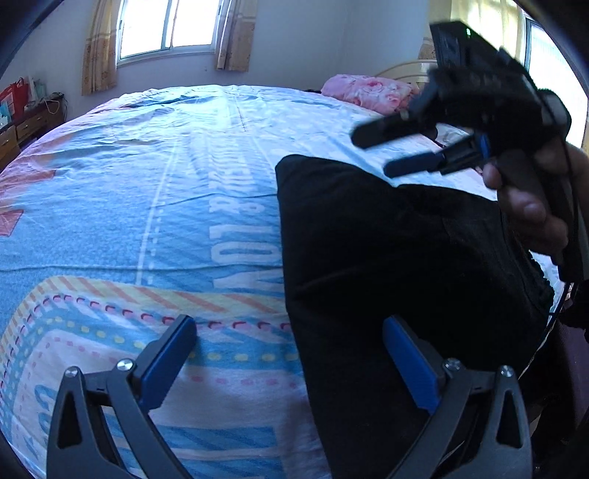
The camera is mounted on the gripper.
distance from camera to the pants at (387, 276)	11.3 cm
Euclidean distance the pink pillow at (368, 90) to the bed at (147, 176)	126.7 cm
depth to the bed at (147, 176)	19.7 cm
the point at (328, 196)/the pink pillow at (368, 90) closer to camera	the point at (328, 196)
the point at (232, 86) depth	96.5 cm
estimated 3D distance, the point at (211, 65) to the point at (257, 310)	225.1 cm
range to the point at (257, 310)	12.2 cm
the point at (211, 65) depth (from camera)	142.2 cm
